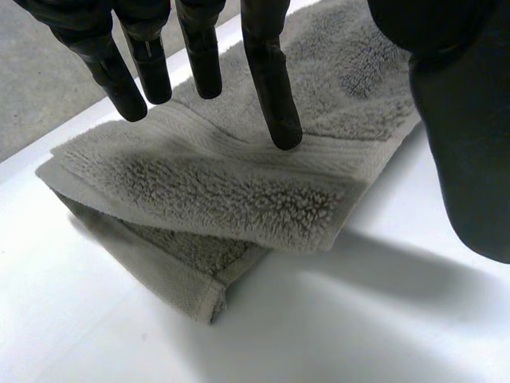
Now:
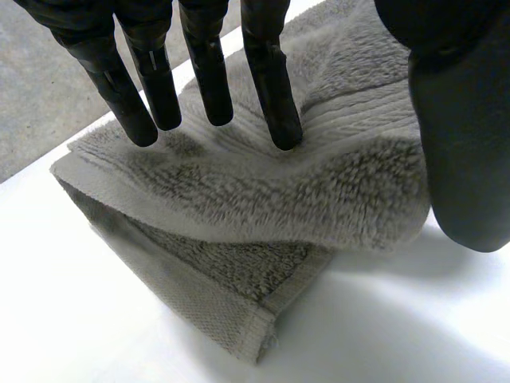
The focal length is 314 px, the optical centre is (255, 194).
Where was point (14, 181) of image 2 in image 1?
[2, 169]
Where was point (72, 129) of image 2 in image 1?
[59, 119]
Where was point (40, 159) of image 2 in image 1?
[27, 147]
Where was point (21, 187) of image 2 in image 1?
[9, 174]
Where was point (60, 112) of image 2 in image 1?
[47, 102]
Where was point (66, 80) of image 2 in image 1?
[53, 71]
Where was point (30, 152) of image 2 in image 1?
[17, 140]
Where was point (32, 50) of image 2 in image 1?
[19, 40]
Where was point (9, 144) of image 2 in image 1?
out of view
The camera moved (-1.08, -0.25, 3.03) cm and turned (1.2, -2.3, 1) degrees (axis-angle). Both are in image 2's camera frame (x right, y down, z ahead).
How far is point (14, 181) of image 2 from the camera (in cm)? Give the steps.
In image 1: (2, 169)
Lens distortion: small
Corrected for the turn = (2, 169) rotated by (-1.2, 2.3, -1) degrees = (22, 180)
Disparity in x = 22 - 14 = 8 px, too small to triangulate
Depth ≈ 48.5 cm
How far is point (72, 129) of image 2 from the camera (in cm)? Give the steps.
In image 1: (59, 119)
Lens distortion: small
Corrected for the turn = (59, 119) rotated by (-1.2, 2.3, -1) degrees = (76, 131)
Disparity in x = 76 - 72 = 4 px, too small to triangulate
Depth ≈ 56.8 cm
